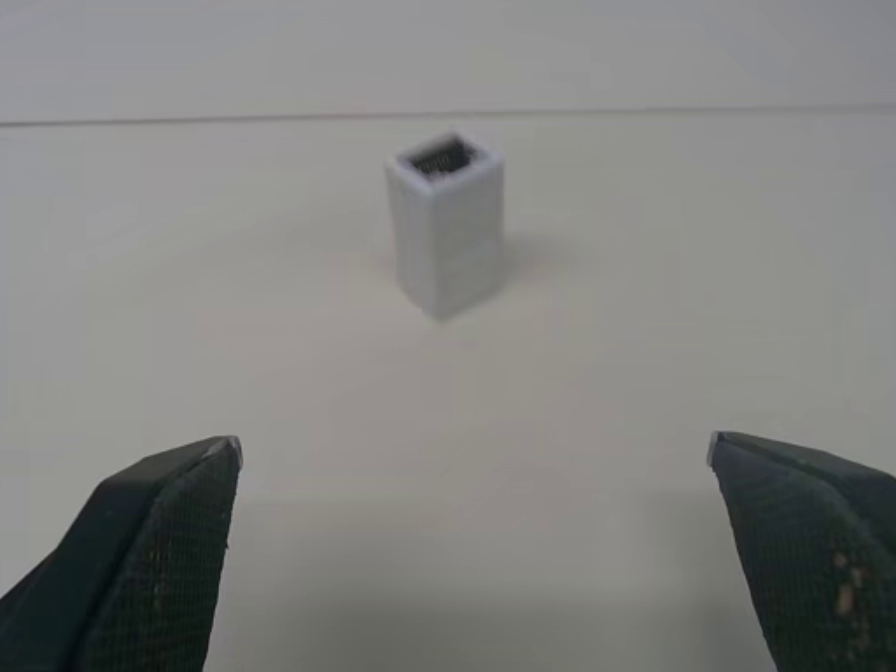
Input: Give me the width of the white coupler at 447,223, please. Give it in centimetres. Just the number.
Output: 2.6
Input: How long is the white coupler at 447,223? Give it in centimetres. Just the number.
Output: 4.1
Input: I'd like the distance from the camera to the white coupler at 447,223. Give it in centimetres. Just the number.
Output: 14.8
